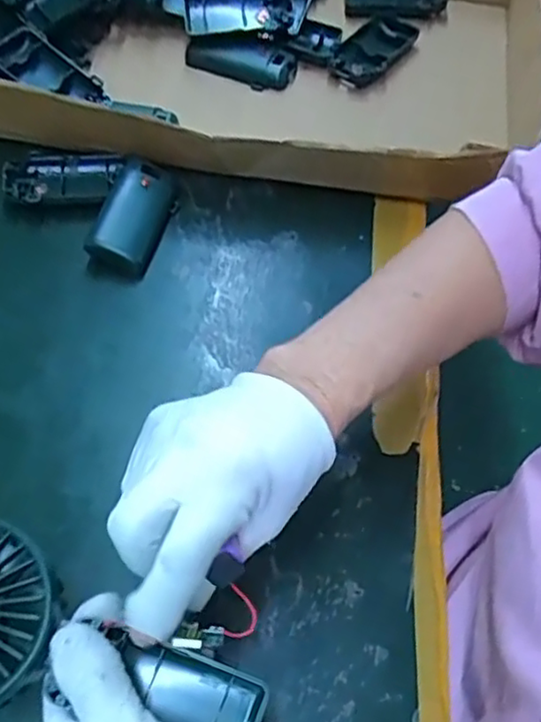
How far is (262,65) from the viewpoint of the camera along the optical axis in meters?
0.620

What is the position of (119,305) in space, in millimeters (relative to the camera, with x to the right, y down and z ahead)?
(-108, -36, 482)

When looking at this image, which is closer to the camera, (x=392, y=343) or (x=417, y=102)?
(x=392, y=343)

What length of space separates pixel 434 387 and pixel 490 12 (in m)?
0.430

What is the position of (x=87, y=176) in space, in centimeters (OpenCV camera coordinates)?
(-14.0, -13.4, 52.9)

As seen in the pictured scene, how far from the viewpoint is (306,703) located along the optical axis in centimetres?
32.0

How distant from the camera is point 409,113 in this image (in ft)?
2.035

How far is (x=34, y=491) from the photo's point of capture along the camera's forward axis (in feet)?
1.251

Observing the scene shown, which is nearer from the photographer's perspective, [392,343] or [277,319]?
[392,343]

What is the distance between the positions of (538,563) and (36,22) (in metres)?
0.590

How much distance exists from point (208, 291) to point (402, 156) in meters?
0.167

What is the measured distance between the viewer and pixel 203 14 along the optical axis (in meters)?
0.646

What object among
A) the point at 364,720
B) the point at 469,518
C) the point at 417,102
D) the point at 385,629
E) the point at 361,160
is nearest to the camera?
the point at 364,720

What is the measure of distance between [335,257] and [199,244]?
102 millimetres

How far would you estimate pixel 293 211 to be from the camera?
539 millimetres

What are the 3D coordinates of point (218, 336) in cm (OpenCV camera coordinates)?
(-3.6, -1.4, 46.3)

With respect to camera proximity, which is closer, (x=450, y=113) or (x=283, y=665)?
(x=283, y=665)

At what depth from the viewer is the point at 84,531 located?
0.369 meters

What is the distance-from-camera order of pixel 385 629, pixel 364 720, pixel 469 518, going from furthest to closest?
pixel 469 518
pixel 385 629
pixel 364 720

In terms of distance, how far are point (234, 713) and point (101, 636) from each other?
0.071m

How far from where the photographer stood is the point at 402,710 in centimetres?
32.1

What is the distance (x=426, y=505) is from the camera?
1.312ft

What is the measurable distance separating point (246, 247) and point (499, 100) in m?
0.294
